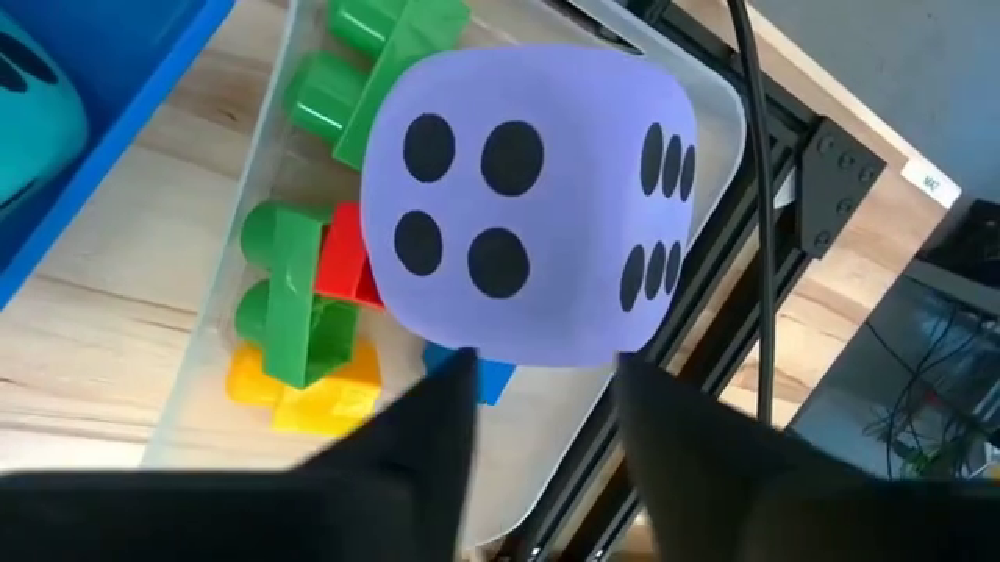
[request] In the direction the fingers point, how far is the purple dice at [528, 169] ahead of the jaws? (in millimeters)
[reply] 20
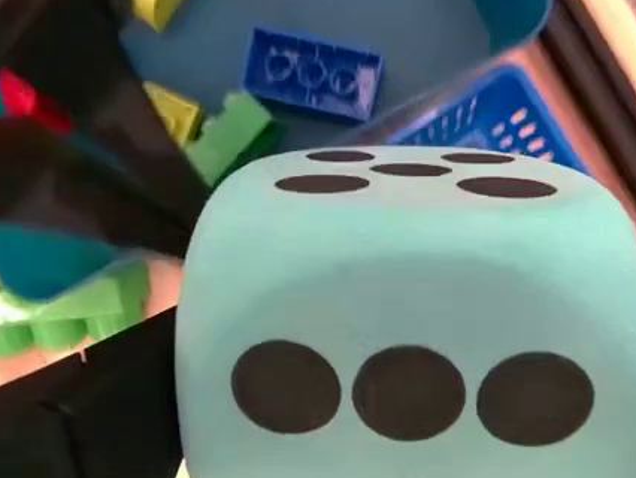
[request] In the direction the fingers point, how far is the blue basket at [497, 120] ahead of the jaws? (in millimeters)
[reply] 134
